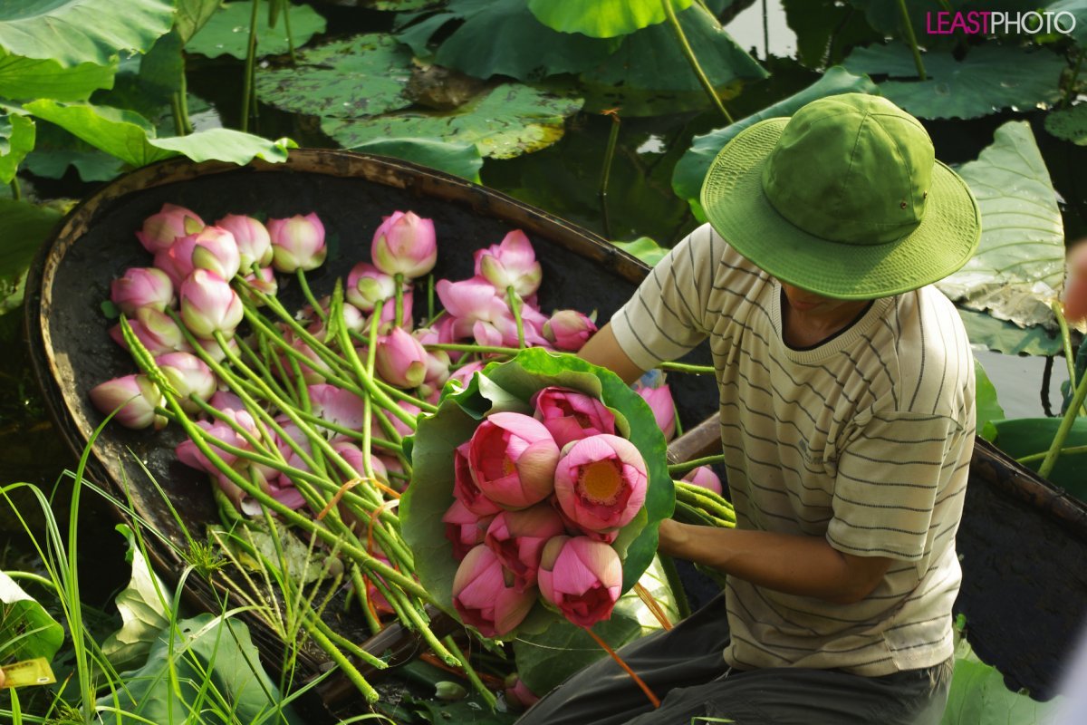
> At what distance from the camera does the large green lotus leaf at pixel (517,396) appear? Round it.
approximately 194 cm
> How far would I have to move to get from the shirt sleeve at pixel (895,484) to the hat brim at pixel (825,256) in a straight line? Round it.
approximately 31 cm
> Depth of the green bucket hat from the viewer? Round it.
approximately 187 cm
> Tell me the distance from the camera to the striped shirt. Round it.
approximately 207 cm
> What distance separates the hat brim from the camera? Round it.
approximately 190 cm
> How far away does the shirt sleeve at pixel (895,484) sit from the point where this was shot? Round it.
approximately 200 cm
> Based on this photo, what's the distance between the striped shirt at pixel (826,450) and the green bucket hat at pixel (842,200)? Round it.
approximately 36 cm
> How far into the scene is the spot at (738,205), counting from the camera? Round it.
approximately 199 cm
